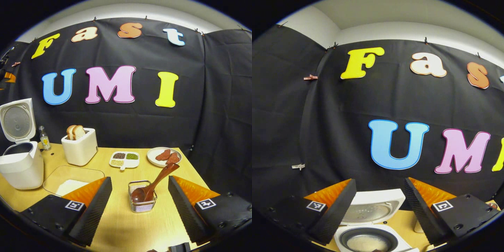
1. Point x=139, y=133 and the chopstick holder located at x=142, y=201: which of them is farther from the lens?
Point x=139, y=133 is further away.
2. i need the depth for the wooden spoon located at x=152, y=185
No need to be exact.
25 cm or so.
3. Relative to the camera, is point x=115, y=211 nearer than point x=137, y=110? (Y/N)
Y
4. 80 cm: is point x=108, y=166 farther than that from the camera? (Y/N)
N
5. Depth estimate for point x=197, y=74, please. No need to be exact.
About 68 cm from the camera.
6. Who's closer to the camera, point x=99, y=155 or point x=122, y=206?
Point x=122, y=206 is nearer the lens.
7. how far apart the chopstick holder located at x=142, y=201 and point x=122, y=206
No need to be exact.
About 10 cm, straight-line.
